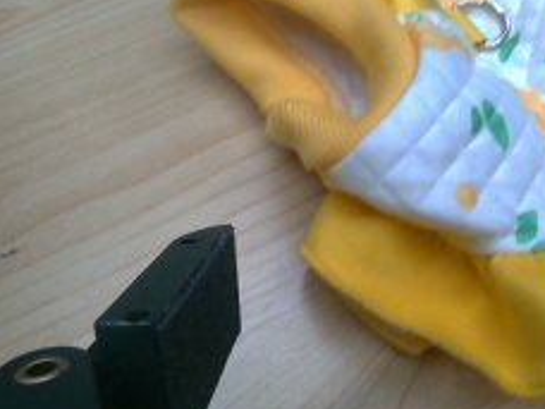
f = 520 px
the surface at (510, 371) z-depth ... 113 millimeters
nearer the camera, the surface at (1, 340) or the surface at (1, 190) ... the surface at (1, 340)
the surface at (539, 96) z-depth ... 170 millimeters
